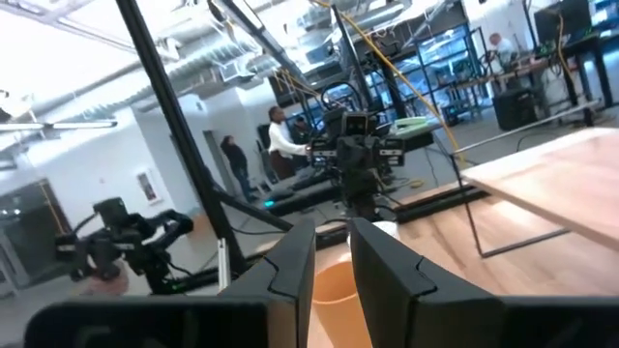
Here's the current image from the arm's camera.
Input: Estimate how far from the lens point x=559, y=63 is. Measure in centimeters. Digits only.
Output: 356.7
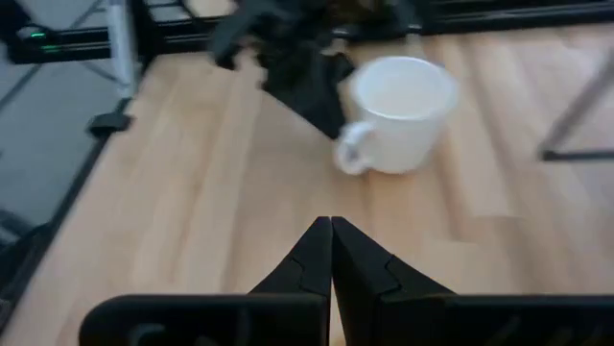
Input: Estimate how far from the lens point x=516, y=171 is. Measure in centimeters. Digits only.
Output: 32.0
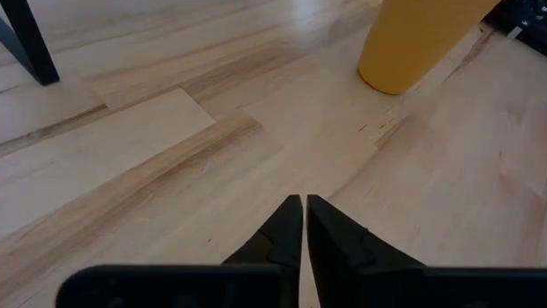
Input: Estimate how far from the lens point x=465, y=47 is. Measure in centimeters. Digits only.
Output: 41.1
